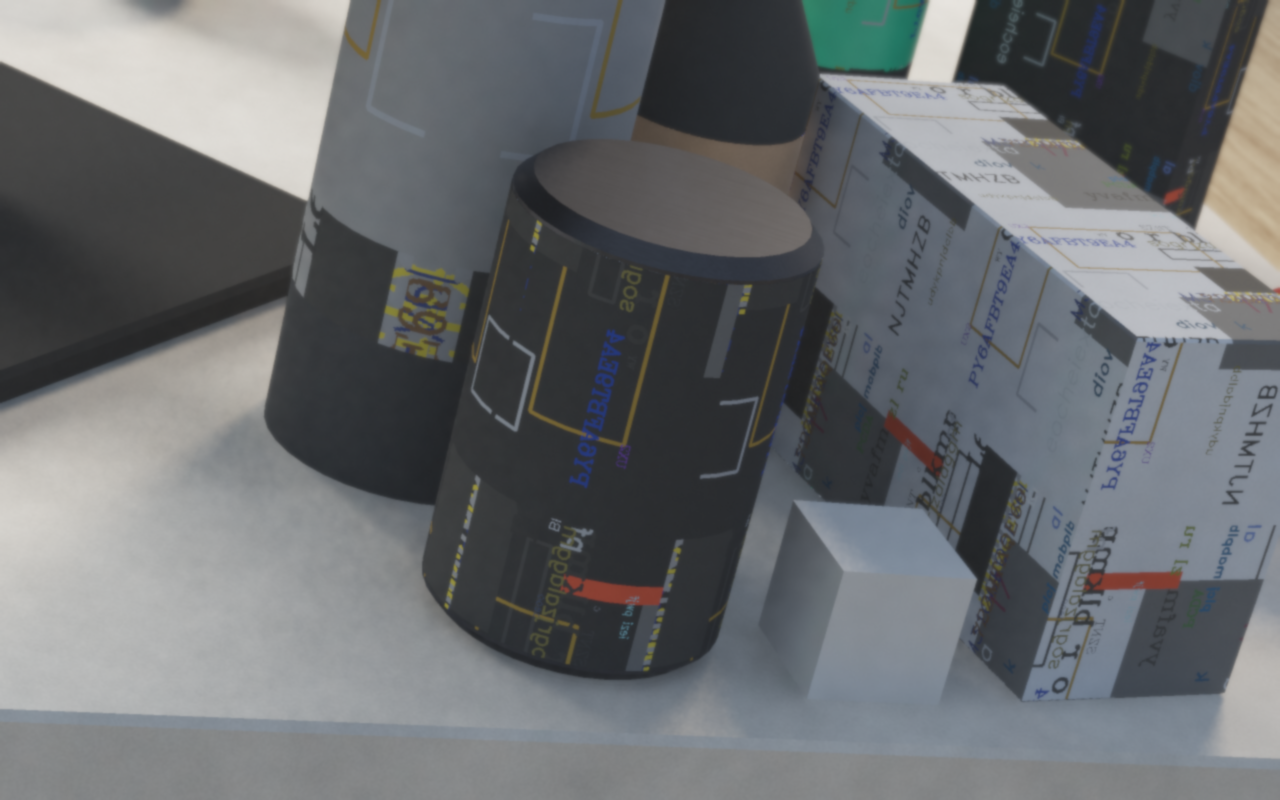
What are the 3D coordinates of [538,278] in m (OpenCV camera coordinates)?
(-0.023, -0.027, 0.786)

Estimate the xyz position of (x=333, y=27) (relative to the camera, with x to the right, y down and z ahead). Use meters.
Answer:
(-0.105, -0.128, 1.200)

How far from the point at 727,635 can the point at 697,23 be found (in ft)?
0.534

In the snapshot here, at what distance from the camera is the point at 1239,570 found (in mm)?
871

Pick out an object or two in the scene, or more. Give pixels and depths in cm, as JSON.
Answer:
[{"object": "can", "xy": [619, 407], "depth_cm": 78.6}, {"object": "cube", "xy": [866, 603], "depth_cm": 82.7}]

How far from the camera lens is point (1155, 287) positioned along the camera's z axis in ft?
2.803

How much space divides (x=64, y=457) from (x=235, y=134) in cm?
24.7

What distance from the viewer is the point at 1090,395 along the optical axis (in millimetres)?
835

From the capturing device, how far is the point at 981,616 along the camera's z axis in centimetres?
87.4

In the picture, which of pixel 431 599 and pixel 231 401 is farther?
pixel 231 401

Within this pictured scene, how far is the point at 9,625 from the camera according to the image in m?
0.778

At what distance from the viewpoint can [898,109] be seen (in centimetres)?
93.4

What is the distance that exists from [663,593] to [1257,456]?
156 millimetres

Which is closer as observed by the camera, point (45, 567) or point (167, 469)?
point (45, 567)

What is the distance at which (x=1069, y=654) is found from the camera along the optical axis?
858 millimetres

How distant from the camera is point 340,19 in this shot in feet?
3.968

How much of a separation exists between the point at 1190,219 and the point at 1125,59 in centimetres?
6.6
